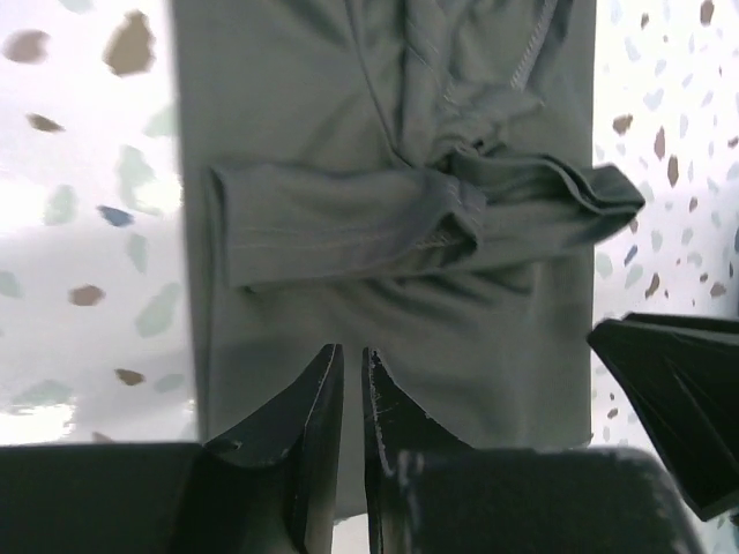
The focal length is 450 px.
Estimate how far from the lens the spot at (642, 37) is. Approximately 284 mm.
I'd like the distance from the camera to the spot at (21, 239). Approximately 158 mm.
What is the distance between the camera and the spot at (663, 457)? Approximately 166 mm.
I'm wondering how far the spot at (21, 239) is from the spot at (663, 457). Approximately 247 mm.
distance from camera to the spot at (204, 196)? Approximately 182 mm.
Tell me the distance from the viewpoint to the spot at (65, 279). Approximately 164 mm.
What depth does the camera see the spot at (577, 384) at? Approximately 272 mm.
